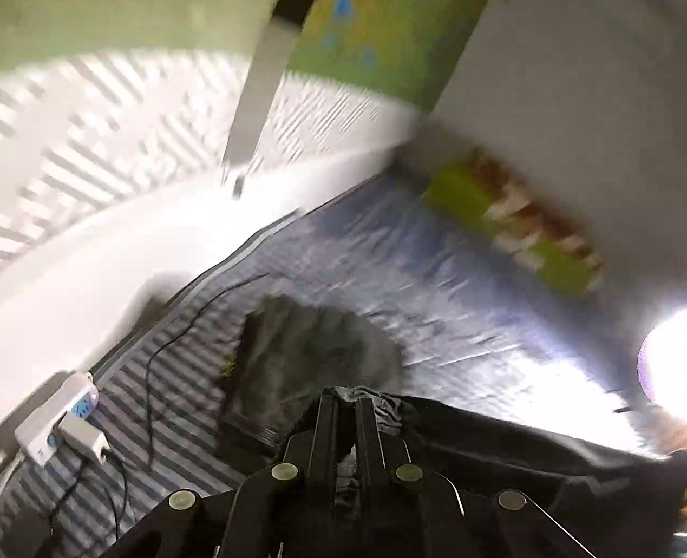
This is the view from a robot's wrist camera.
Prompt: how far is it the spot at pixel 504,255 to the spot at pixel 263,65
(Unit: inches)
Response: I'd say 48.6 inches.

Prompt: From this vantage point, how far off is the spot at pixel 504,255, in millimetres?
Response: Roughly 1281 millimetres from the viewpoint.

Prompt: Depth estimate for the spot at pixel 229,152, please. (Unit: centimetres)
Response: It's 36.2 centimetres away.

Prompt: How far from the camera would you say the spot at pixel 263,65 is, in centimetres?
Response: 31.5 centimetres from the camera.

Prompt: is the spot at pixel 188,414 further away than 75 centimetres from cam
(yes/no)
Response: No.

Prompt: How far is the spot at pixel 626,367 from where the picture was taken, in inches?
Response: I'd say 37.0 inches.

